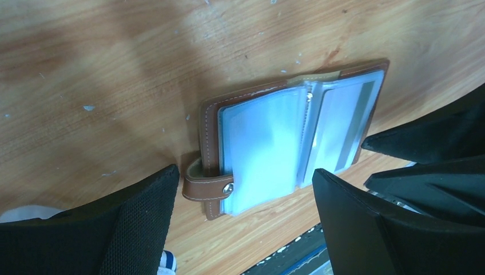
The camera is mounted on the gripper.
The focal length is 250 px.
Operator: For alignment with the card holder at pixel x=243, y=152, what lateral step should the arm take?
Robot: 0.2 centimeters to the left.
